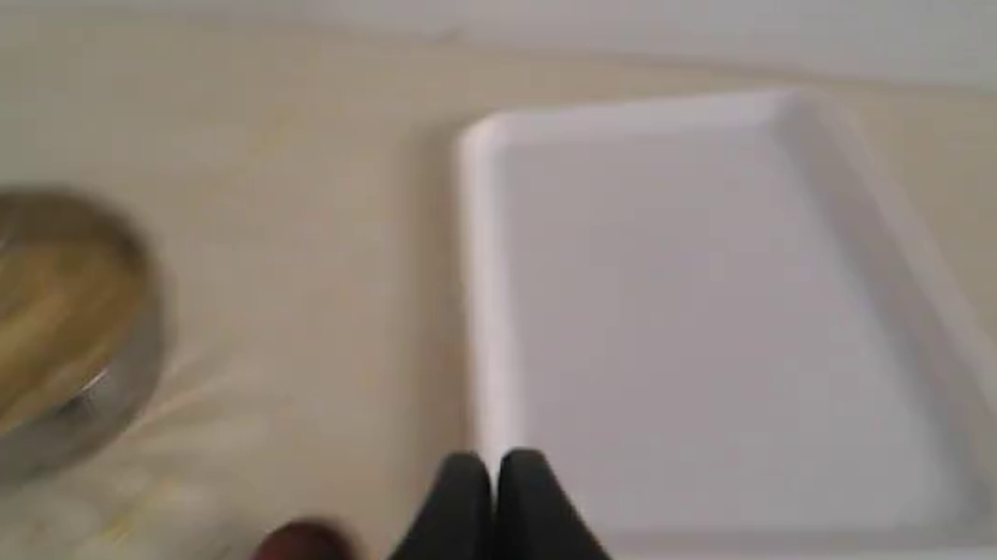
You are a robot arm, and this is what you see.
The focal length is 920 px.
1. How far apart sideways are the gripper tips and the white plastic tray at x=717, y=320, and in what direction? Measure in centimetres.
10.0 cm right.
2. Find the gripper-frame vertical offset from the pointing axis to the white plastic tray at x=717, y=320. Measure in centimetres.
8.6 cm down.
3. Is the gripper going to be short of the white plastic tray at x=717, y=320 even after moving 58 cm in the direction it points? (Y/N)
N.
